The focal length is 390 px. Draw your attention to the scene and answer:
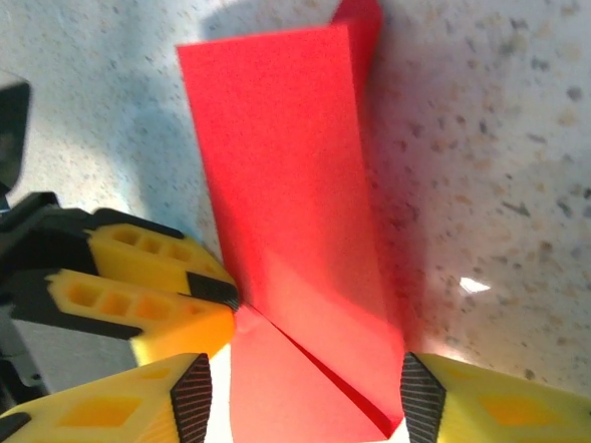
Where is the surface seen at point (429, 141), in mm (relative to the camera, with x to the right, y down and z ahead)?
(30, -18, 87)

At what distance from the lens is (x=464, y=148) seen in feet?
0.27

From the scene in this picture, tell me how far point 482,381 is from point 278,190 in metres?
0.07

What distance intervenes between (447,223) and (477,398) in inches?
1.51

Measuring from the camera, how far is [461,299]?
0.09 metres

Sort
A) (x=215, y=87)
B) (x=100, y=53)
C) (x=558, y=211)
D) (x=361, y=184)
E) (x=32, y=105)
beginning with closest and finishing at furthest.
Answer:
(x=558, y=211) < (x=361, y=184) < (x=215, y=87) < (x=100, y=53) < (x=32, y=105)

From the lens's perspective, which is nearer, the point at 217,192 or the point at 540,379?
the point at 540,379

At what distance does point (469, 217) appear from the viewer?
0.280ft

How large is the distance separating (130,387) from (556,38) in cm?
9.7

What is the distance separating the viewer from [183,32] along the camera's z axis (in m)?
0.14

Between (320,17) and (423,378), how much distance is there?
0.288 feet

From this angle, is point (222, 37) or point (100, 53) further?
point (100, 53)

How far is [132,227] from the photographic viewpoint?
0.17 m

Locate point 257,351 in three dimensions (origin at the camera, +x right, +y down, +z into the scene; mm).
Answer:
(-16, 55, 164)

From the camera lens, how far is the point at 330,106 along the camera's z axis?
0.317 feet

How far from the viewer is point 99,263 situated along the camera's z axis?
0.16 m

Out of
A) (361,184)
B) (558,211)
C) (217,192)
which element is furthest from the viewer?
(217,192)

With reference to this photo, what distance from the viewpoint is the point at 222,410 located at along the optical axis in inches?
8.50

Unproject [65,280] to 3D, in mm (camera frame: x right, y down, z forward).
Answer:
(-79, 20, 134)

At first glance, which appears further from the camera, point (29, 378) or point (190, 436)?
point (29, 378)

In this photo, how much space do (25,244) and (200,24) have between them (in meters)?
0.10

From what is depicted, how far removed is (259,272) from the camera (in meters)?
0.14

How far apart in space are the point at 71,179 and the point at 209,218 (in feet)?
0.66
